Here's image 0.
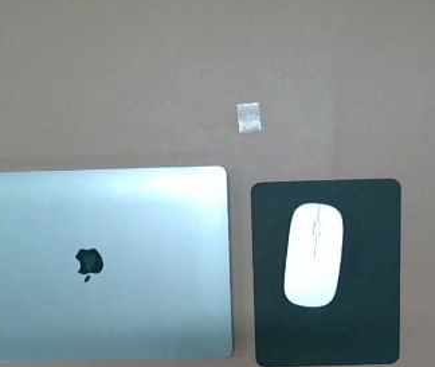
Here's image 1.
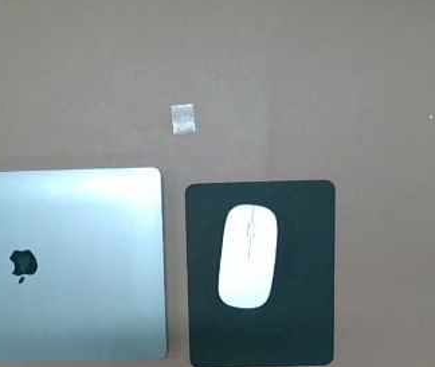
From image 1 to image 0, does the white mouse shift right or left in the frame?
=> right
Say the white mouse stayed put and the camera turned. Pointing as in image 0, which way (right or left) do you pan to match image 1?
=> right
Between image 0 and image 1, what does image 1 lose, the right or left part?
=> left
